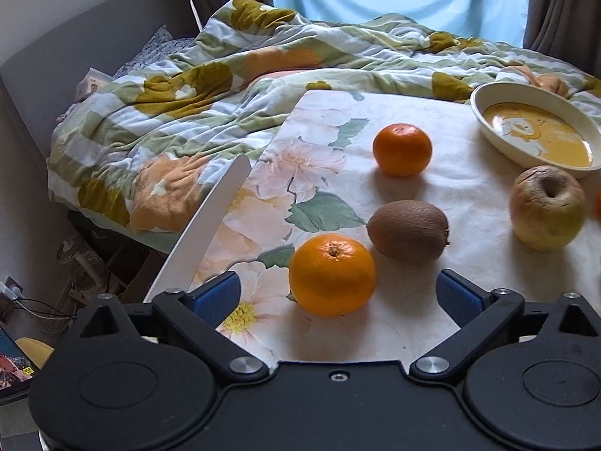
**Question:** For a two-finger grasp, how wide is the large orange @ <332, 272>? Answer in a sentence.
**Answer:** The width of the large orange @ <332, 272> is 0.054 meters.

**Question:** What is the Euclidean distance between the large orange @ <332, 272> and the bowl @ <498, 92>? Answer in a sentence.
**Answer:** The actual distance between the large orange @ <332, 272> and the bowl @ <498, 92> is close to 0.353 meters.

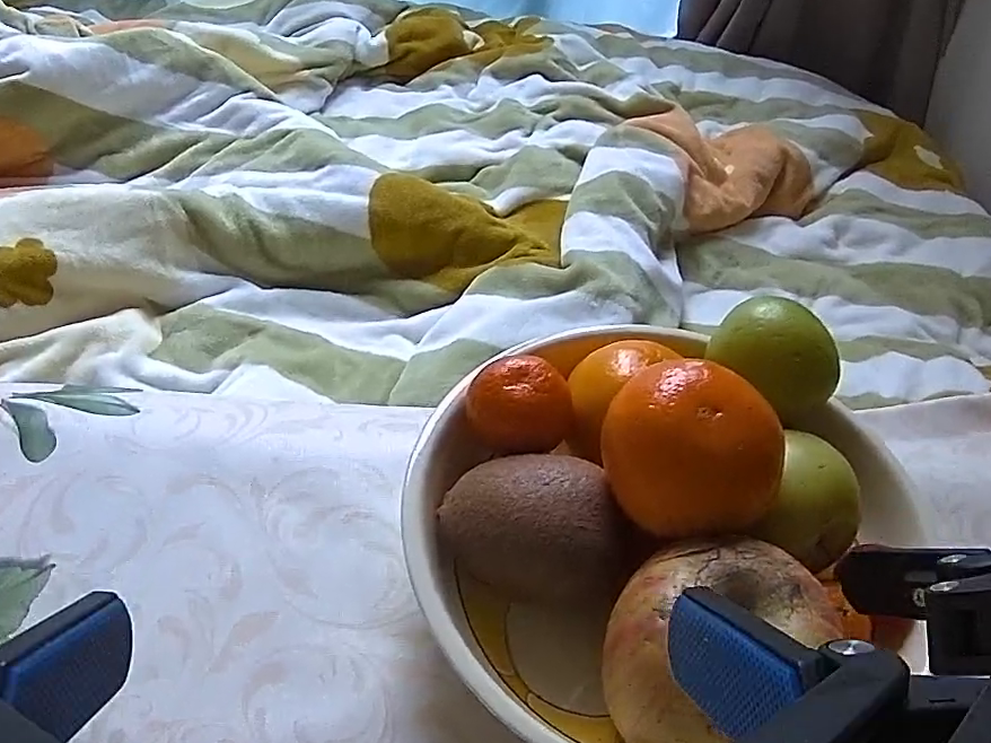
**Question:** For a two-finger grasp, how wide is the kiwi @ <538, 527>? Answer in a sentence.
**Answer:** The width of the kiwi @ <538, 527> is 0.060 meters.

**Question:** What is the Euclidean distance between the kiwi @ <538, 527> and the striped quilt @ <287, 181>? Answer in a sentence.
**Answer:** The actual distance between the kiwi @ <538, 527> and the striped quilt @ <287, 181> is close to 0.542 meters.

